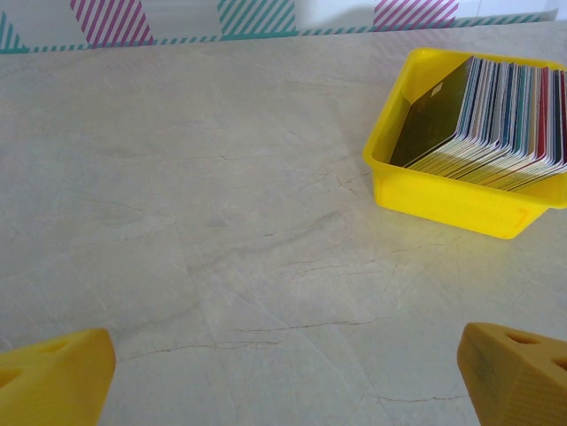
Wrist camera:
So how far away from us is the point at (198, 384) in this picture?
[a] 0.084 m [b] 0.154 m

[b]

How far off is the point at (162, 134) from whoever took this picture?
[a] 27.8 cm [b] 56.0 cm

[a]

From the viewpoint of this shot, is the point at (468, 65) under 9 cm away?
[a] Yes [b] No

[b]

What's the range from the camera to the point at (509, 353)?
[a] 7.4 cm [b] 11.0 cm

[a]

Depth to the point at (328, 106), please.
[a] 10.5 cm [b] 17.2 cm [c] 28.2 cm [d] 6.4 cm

[c]

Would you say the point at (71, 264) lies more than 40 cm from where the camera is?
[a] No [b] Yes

[a]

